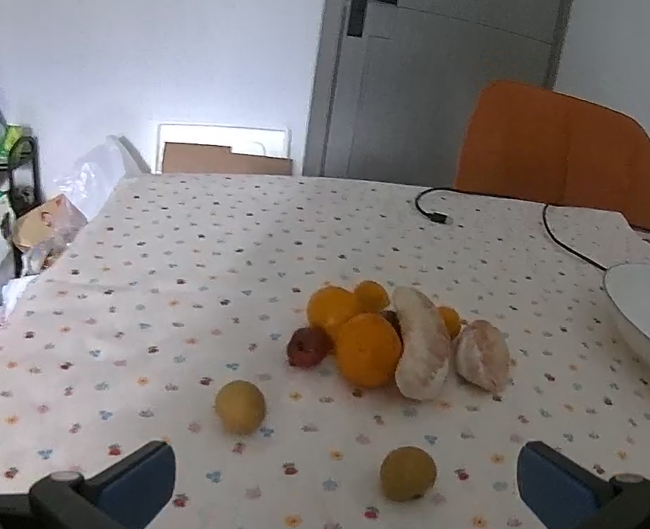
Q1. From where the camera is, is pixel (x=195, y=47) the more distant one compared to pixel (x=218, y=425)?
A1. yes

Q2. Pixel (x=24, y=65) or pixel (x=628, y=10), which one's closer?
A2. pixel (x=628, y=10)

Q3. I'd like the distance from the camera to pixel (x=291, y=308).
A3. 0.38 m

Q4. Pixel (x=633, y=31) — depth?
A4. 1.30 m

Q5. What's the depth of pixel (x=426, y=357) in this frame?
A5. 0.30 m

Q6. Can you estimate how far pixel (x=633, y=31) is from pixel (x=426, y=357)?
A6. 1.55 m

